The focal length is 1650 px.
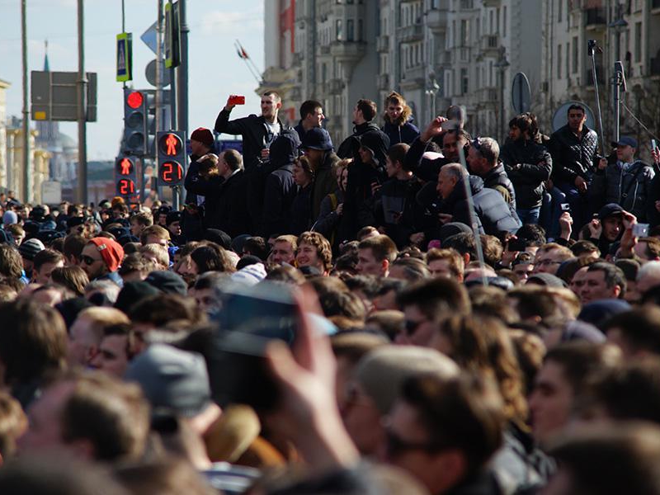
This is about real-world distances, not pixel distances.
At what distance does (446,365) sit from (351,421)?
1.09 feet

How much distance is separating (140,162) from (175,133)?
17181mm

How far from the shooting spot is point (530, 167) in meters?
15.7

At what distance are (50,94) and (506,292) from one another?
2350cm

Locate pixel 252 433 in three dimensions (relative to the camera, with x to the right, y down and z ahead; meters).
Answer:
(-0.26, 0.62, 5.54)

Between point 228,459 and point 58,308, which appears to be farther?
point 58,308

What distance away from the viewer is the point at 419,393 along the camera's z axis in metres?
4.20

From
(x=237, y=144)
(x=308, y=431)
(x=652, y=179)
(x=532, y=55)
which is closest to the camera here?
(x=308, y=431)

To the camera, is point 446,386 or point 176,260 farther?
point 176,260

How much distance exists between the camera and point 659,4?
52.3m

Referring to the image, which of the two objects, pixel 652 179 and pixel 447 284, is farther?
pixel 652 179

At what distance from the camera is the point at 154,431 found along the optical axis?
5.12 meters

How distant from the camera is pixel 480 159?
1407 cm

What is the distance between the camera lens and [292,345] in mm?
3823

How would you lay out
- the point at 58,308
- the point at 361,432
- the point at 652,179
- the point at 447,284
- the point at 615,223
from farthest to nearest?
the point at 652,179 > the point at 615,223 > the point at 58,308 > the point at 447,284 > the point at 361,432

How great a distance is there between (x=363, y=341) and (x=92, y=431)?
1.42m

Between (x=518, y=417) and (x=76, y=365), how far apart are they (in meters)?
2.30

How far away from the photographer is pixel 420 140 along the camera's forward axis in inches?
556

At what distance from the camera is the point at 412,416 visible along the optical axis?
13.7 feet

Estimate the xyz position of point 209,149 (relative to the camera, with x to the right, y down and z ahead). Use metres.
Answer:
(-1.39, -1.13, 19.04)

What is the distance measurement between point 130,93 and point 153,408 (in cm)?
2219

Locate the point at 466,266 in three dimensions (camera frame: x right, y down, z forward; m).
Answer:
(0.95, 0.13, 11.49)

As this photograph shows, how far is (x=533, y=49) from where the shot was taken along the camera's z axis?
70.8 m
